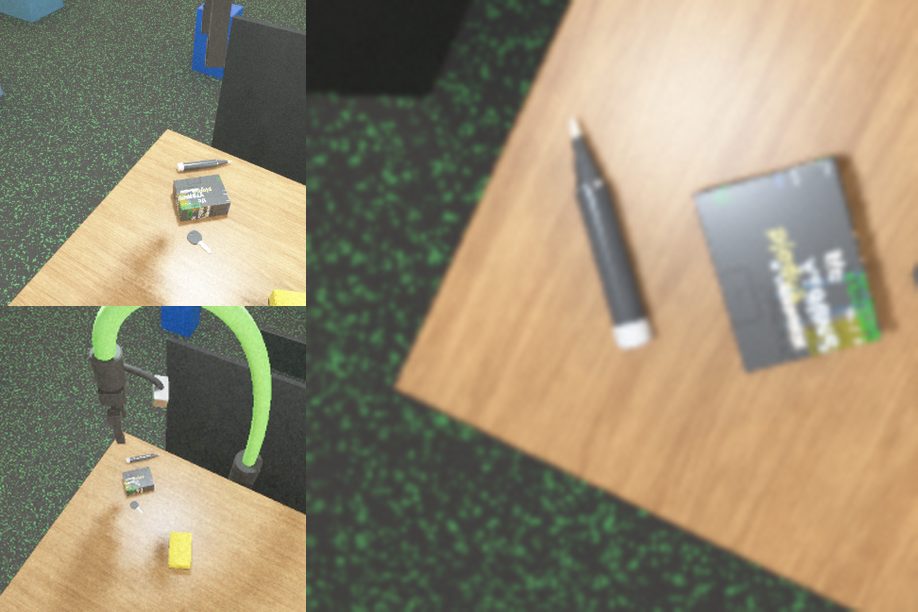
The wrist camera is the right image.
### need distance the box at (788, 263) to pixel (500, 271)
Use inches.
6.1

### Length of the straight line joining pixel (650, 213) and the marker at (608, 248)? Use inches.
1.1

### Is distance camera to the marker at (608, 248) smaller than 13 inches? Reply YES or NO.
NO

